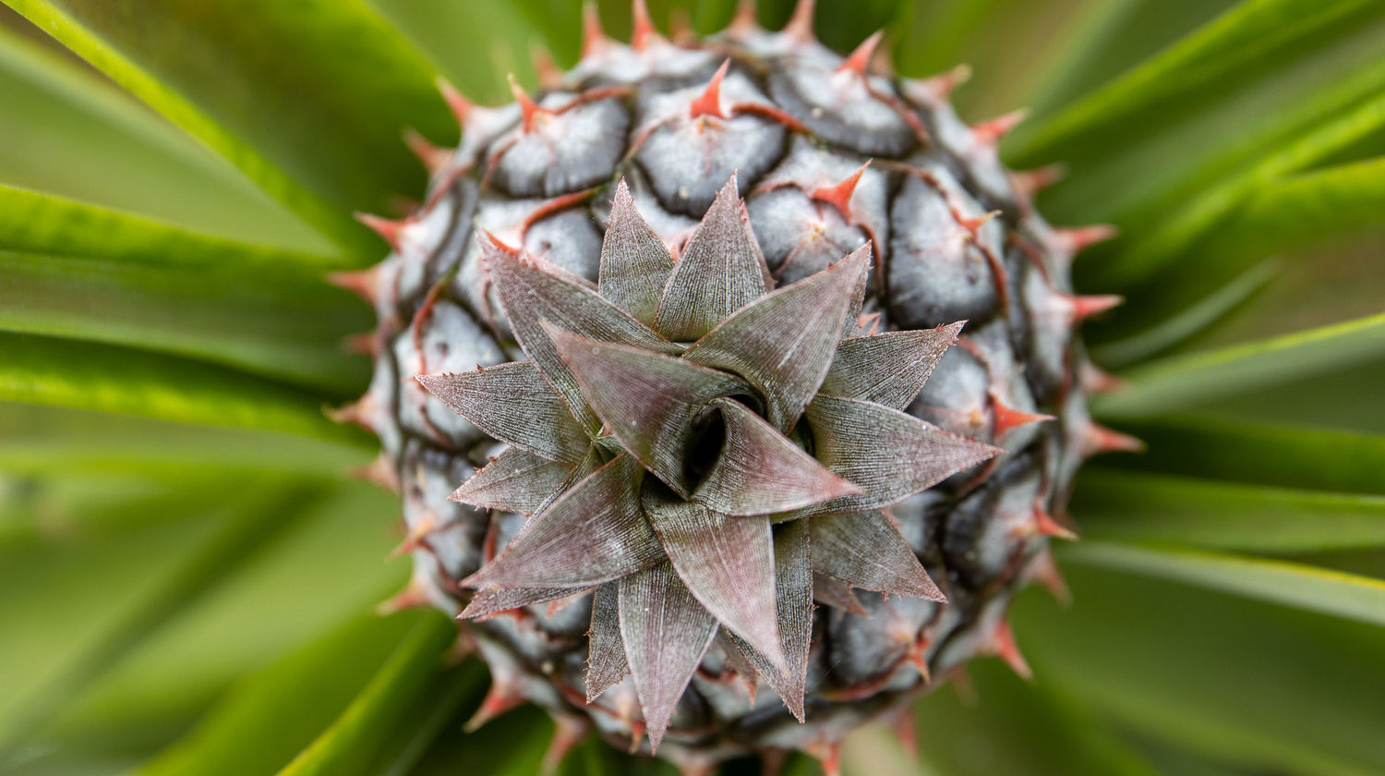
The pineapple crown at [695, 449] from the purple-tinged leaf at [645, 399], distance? 1.7 centimeters
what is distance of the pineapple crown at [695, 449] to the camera 16.3 centimeters
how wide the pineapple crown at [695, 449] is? 7.0 centimeters
